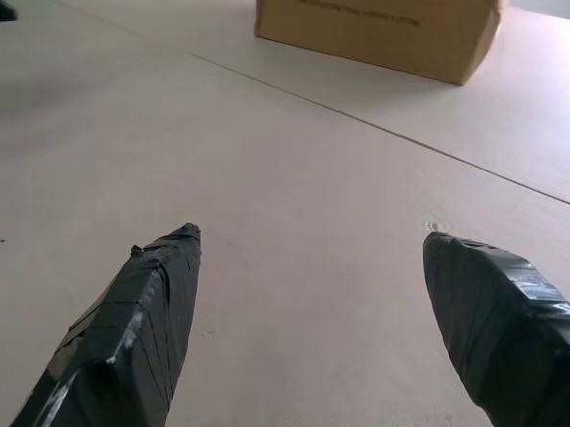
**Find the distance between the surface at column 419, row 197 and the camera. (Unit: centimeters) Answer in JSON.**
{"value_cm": 22}

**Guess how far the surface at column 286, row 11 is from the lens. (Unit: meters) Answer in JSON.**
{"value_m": 0.35}

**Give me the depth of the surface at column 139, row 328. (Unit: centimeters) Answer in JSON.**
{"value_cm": 6}

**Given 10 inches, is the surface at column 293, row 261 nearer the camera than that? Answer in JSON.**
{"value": true}

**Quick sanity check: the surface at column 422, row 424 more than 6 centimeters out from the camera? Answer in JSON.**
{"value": true}

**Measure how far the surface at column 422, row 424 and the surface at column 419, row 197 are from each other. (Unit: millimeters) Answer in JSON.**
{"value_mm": 126}

